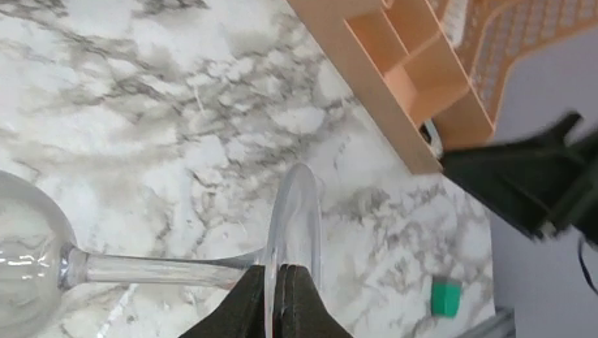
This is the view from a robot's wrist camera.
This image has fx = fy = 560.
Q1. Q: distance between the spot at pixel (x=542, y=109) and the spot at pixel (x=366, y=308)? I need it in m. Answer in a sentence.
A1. The distance from the spot at pixel (x=542, y=109) to the spot at pixel (x=366, y=308) is 0.462 metres.

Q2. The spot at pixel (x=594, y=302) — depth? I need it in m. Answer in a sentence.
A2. The distance from the camera to the spot at pixel (x=594, y=302) is 0.823 metres.

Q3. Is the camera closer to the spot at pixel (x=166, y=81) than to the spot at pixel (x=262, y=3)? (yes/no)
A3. Yes.

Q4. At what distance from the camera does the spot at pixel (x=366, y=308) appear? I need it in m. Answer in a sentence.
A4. The depth of the spot at pixel (x=366, y=308) is 0.601 metres.

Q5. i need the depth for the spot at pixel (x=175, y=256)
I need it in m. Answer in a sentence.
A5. The z-distance from the camera to the spot at pixel (x=175, y=256) is 0.413 metres.

